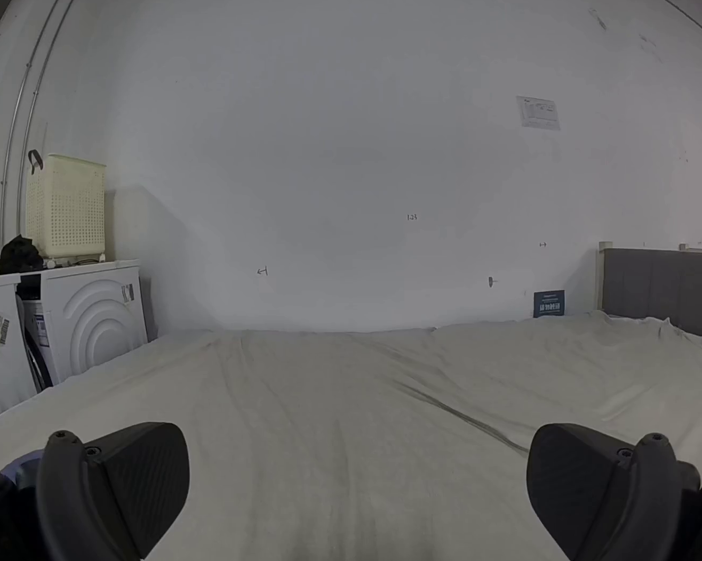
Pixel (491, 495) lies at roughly 31.8cm from the camera.
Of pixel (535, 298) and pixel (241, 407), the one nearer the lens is pixel (241, 407).
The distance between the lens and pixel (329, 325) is 127.3cm.
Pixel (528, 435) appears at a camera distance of 42.4cm.
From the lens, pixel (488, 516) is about 28.2cm away.
